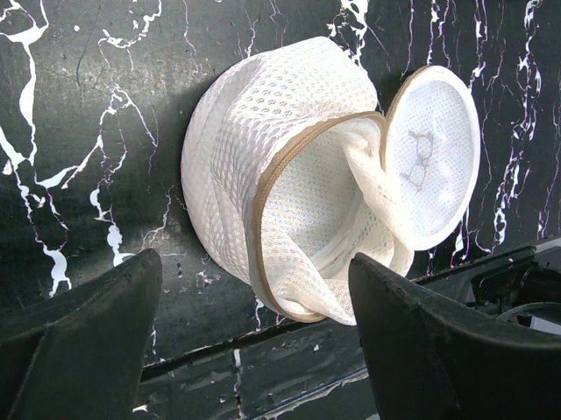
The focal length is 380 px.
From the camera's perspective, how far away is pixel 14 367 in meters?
0.058

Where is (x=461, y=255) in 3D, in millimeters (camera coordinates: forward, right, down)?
(416, 194, 49)

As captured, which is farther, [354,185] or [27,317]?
[354,185]

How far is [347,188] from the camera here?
0.312 m

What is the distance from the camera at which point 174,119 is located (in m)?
0.232

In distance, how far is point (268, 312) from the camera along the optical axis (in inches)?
11.44

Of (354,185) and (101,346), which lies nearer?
(101,346)

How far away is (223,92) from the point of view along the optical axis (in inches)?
8.01

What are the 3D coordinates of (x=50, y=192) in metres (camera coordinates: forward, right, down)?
(0.201, -0.127, -0.010)

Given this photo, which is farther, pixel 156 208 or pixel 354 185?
pixel 354 185

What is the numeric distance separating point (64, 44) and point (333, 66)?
0.143 meters

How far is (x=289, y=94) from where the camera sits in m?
0.164

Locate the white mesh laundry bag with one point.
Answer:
(272,175)

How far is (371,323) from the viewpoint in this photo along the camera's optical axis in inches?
4.77

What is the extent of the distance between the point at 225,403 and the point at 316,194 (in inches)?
6.87

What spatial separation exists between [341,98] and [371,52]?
0.464 ft

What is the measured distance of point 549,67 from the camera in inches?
17.90

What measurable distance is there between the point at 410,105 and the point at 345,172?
89 mm
